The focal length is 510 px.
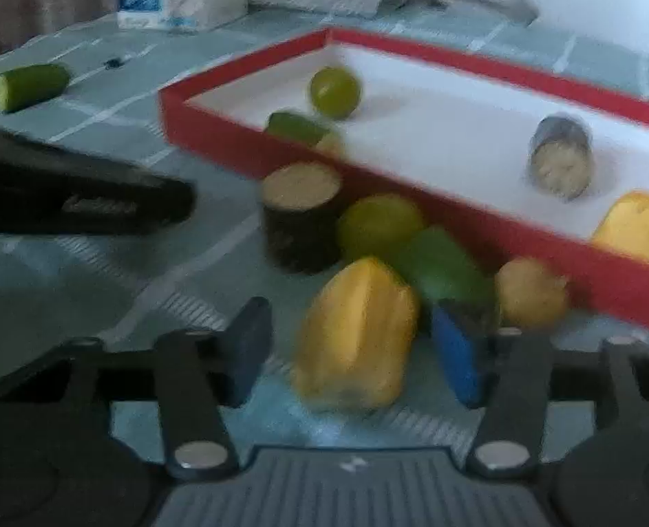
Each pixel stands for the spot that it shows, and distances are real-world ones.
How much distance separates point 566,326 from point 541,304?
1.04 inches

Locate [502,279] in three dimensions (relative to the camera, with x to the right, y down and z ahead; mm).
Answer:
(66, 7, 183)

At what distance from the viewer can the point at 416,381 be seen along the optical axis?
0.563 feet

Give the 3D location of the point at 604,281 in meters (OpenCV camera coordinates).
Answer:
(0.109, 0.010, 0.180)

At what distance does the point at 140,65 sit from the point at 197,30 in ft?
0.382

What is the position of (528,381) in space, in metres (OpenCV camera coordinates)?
(0.032, 0.020, 0.077)

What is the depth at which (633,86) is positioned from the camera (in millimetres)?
416

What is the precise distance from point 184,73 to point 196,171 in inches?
6.82

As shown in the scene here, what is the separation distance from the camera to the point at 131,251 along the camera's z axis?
0.729ft

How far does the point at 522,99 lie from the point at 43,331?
333mm

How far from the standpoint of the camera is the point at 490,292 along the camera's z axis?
17.8 cm

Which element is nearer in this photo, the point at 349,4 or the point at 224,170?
the point at 224,170

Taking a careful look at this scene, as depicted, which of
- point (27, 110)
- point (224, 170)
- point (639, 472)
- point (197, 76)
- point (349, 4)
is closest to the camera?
point (639, 472)

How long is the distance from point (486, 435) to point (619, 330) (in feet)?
0.511

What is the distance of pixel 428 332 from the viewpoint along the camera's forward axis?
7.26 inches

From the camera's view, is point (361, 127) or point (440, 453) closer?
point (440, 453)

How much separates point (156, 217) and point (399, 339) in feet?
0.290

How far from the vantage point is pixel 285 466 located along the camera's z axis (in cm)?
6.0

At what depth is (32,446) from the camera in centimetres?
5.7

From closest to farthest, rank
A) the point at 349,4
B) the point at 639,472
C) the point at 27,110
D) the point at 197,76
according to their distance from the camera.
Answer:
the point at 639,472 < the point at 197,76 < the point at 27,110 < the point at 349,4

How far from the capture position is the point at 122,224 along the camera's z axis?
0.154 metres

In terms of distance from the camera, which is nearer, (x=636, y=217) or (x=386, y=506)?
(x=386, y=506)

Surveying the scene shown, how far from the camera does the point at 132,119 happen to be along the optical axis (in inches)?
13.15
